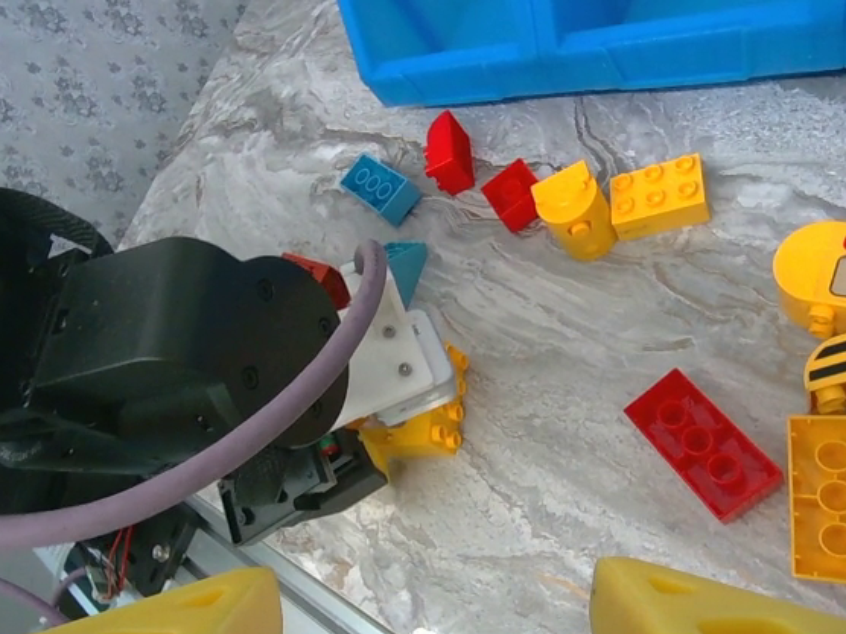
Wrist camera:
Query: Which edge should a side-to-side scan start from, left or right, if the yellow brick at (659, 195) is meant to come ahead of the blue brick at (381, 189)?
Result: right
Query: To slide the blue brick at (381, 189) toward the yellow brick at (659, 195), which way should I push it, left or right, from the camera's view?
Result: right
